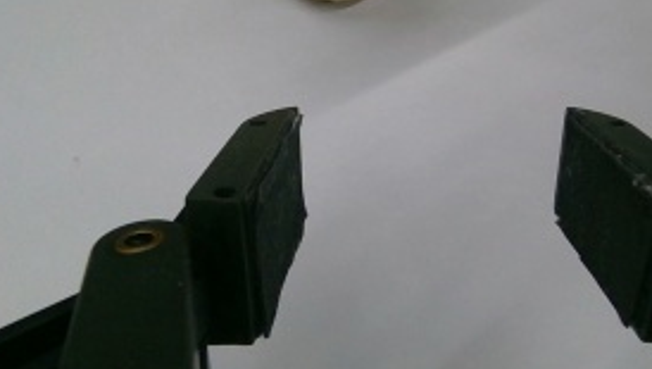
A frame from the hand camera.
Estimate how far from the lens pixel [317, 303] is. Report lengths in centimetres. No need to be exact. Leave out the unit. 18
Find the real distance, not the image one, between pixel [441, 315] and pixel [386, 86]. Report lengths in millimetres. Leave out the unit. 104
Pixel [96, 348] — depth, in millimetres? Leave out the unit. 59
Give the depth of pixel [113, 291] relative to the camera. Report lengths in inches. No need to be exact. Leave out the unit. 3
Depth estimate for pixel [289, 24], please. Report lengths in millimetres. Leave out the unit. 252
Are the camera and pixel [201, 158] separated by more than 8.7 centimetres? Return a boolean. true
